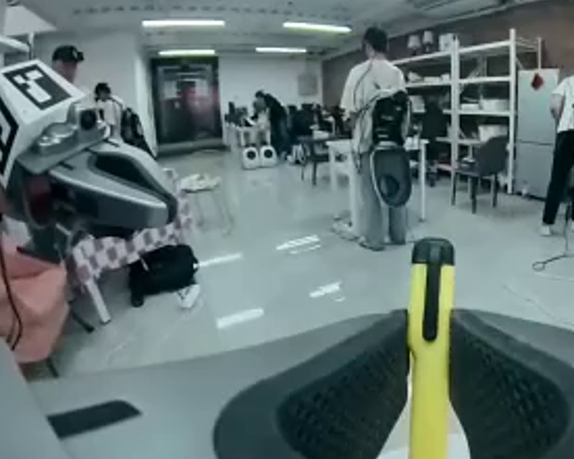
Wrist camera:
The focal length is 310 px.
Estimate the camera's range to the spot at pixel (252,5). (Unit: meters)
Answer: 5.591 meters
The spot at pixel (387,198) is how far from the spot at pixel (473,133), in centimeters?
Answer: 296.0 centimeters
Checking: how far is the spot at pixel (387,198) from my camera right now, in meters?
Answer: 2.519 meters
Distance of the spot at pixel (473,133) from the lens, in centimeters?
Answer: 423.2 centimeters
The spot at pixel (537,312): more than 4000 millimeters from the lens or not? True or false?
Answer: False
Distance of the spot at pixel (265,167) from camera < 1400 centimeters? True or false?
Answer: True
